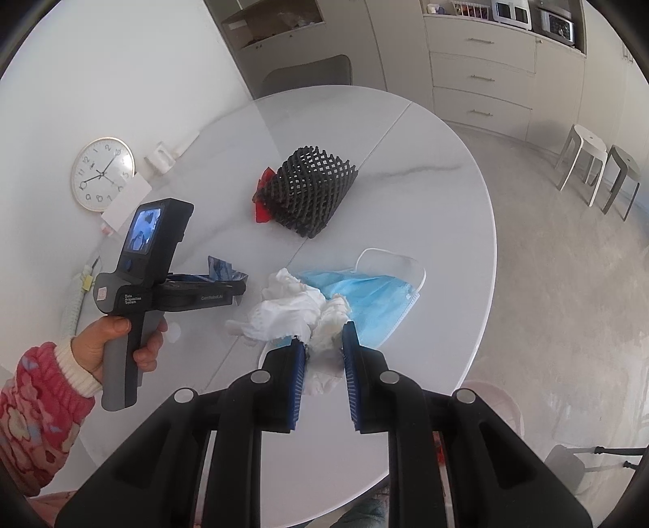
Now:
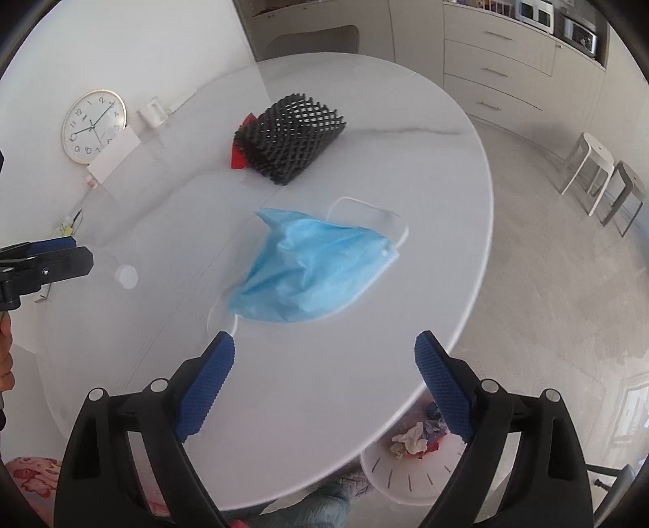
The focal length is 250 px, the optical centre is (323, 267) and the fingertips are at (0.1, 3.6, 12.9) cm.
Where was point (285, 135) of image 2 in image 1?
[306, 191]
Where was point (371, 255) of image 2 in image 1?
[398, 300]
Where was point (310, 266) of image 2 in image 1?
[351, 319]
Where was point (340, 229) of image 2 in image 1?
[370, 282]
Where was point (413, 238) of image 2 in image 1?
[430, 279]
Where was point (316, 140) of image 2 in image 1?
[335, 193]
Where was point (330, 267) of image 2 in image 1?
[366, 317]
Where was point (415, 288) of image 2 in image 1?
[436, 323]
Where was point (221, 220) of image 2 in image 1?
[255, 274]
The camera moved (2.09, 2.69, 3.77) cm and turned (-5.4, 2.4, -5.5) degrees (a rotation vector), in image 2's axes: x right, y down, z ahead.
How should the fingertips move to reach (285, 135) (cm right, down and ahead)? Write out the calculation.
In image 1: (306, 191)
Lens distortion: too large to triangulate
Depth by eye ≈ 26.2 cm
Right of the camera ≈ -4.5 cm
Down from the camera ≈ -15.5 cm
Offset = (right, down, depth) - fingertips = (-4.5, -15.5, 26.2) - (0.1, 3.6, 12.9) = (-4.6, -19.1, 13.3) cm
Is that point where the fingertips would close? no
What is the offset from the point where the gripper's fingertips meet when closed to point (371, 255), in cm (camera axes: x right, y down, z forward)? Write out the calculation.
In image 1: (398, 300)
Lens distortion: too large to triangulate
Depth by eye ≈ 20.6 cm
Right of the camera = (x - centre x) × depth / focal length = (371 - 323) × 20.6 / 250 = 4.0 cm
Down from the camera = (y - centre y) × depth / focal length = (255 - 267) × 20.6 / 250 = -1.0 cm
Offset = (right, down, depth) - fingertips = (4.0, -1.0, 20.6) - (0.1, 3.6, 12.9) = (3.9, -4.6, 7.7) cm
Is that point where the fingertips would close? no
